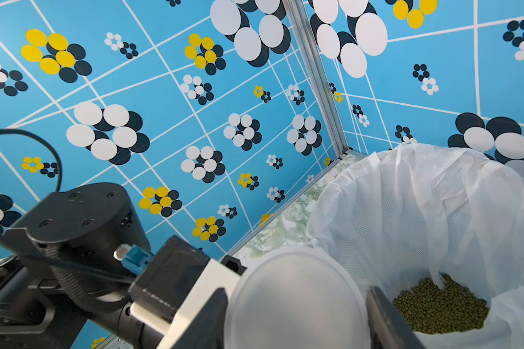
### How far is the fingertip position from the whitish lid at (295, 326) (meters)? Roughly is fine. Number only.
0.01

